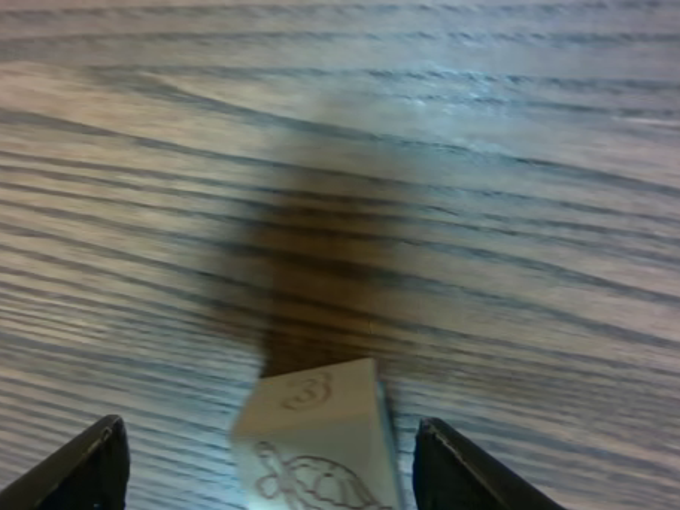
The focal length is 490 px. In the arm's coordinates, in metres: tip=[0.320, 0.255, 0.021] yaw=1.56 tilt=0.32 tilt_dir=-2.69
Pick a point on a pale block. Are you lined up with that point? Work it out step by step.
Pale block: at (310, 439)
Where the gripper would land: (267, 443)
Error right in the picture ≈ 0.009 m
Error up in the picture ≈ 0.002 m
Picture right, in the arm's axes = (cos(yaw), sin(yaw)) = (cos(1.56), sin(1.56)) = (0.011, 1.000)
Picture up, in the arm's axes = (-sin(yaw), cos(yaw)) = (-1.000, 0.011)
Move = error right × picture right + error up × picture up = 0.009 × (0.011, 1.000) + 0.002 × (-1.000, 0.011) = (-0.002, 0.009) m
New position = tip + move = (0.320, 0.255) + (-0.002, 0.009) = (0.318, 0.264) m
Distance to move = √((-0.002)² + 0.009²) = 0.009 m
Lined up (within 0.02 m)? 0.009 < 0.02, so yes
